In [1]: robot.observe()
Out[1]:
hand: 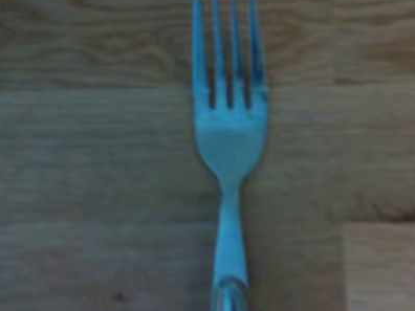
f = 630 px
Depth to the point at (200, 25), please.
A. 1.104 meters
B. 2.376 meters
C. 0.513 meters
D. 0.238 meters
D.
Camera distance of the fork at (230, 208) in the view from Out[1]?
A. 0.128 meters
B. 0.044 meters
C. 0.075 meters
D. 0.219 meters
D.
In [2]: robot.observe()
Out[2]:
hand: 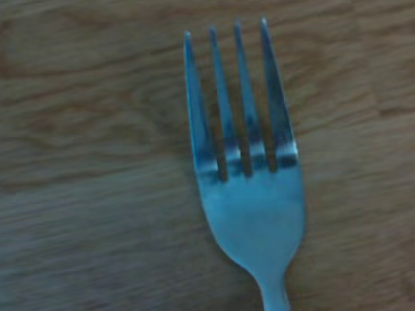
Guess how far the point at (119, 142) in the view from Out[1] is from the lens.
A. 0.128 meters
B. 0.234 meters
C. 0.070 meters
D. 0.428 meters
B.
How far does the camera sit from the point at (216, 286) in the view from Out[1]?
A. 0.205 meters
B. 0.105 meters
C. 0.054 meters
A.
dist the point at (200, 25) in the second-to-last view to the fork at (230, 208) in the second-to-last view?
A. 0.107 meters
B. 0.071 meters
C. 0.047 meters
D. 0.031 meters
B.
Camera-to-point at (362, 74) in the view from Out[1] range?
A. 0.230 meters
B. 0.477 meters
A.
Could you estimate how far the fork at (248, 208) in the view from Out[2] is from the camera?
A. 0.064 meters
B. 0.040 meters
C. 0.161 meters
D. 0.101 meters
C.
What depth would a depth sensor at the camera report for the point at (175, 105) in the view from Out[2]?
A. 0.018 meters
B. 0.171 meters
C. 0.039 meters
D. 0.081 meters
B.
